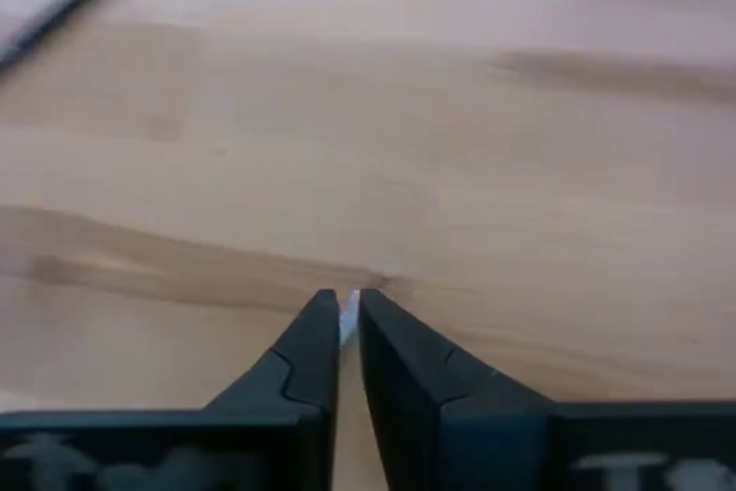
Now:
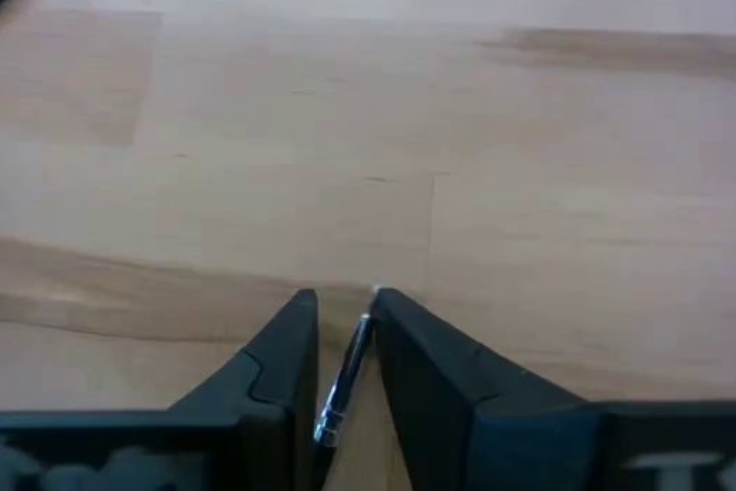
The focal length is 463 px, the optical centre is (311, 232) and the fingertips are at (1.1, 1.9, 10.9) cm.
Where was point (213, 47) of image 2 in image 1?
[247, 59]
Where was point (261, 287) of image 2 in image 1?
[283, 266]
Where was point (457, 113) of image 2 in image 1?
[457, 126]
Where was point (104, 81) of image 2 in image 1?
[154, 85]
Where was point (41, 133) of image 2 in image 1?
[101, 129]
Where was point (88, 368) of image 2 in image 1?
[144, 327]
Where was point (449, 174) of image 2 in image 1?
[450, 178]
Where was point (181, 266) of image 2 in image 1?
[218, 245]
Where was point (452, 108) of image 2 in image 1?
[452, 121]
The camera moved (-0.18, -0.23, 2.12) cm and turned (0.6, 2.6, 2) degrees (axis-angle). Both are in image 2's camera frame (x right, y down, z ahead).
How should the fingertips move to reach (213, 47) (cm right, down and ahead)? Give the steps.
Same point in image 1: (247, 59)
Lens distortion: small
With the camera's turn undone = (247, 59) rotated by (-0.6, -2.6, -2) degrees = (220, 66)
Parallax in y = 66 - 47 = 19 px
Pixels from centre = 66 - 232 = -166 px
Depth = (focal length · move down - pixels from centre · move ahead) / parallax = (463 · (-0.23) - (-166) · 2.12) / 19 = (-106.49 - (-351.92)) / 19 = 245.43 / 19 = 12.9 cm
Right of the camera = (x - centre x) · depth / focal length = (213 - 311) · 12.9 / 463 = -2.7 cm
Down from the camera = (y - centre y) · depth / focal length = (47 - 232) · 12.9 / 463 = -5.2 cm
Offset = (right, down, depth) - fingertips = (-2.7, -5.2, 12.9) - (1.1, 1.9, 10.9) = (-3.8, -7.1, 2.0) cm
Would the fingertips close on that exact spot? no
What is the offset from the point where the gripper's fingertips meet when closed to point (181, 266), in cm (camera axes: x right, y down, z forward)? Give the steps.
Same point in image 1: (218, 245)
Lens distortion: small
With the camera's turn undone = (218, 245) rotated by (-0.6, -2.6, -2) degrees = (196, 254)
Parallax in x = 196 - 181 = 15 px
Pixels from centre = 196 - 311 = -115 px
Depth = (focal length · move right - pixels from centre · move ahead) / parallax = (463 · (-0.18) - (-115) · 2.12) / 15 = (-83.34 - (-243.8)) / 15 = 160.46 / 15 = 10.7 cm
Right of the camera = (x - centre x) · depth / focal length = (181 - 311) · 10.7 / 463 = -3.0 cm
Down from the camera = (y - centre y) · depth / focal length = (266 - 232) · 10.7 / 463 = 0.8 cm
Offset = (right, down, depth) - fingertips = (-3.0, 0.8, 10.7) - (1.1, 1.9, 10.9) = (-4.1, -1.1, -0.2) cm
Would the fingertips close on that exact spot? maybe
